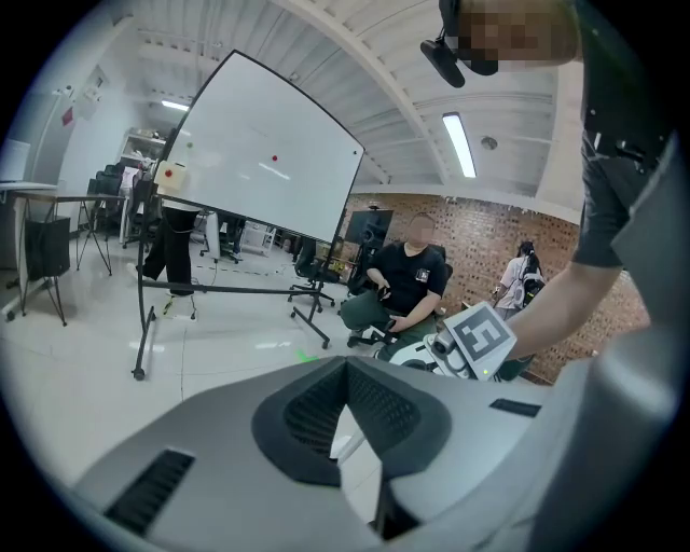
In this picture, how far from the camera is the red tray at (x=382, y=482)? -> Red tray not found
Taking depth into account, what's the distance between the wheeled stand at (x=259, y=162) and point (x=363, y=229)? -> 3.35 m
Compute the depth of point (x=254, y=185) in camera coordinates. -> 0.96 m
